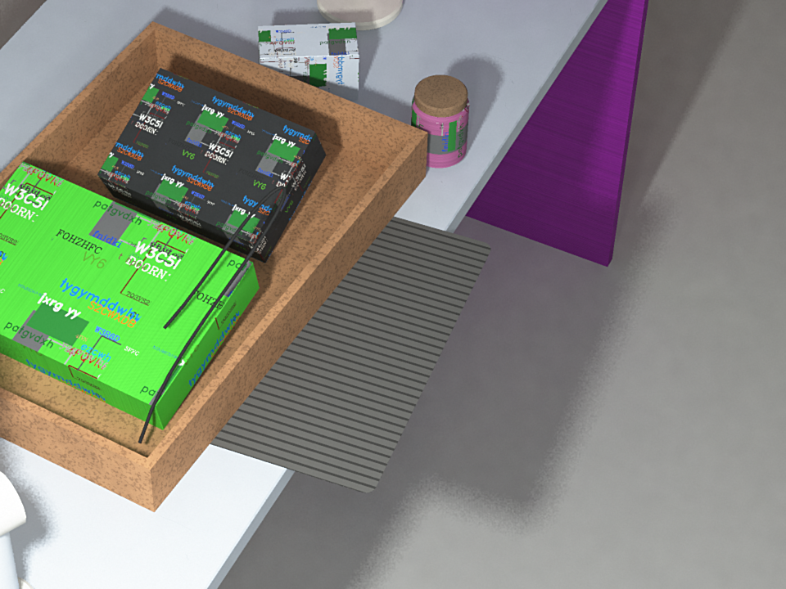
Query: Which has more distance from the camera: the surface at (144, 174) or the surface at (275, 532)?
Result: surface at (275, 532)
Query: Depth to the box @ (110, 294), please. [centimeters] Digits only.
Result: 244
Query: How far is the jar @ (442, 119) from where the picture was taken? [centimeters] Digits only.
Result: 264
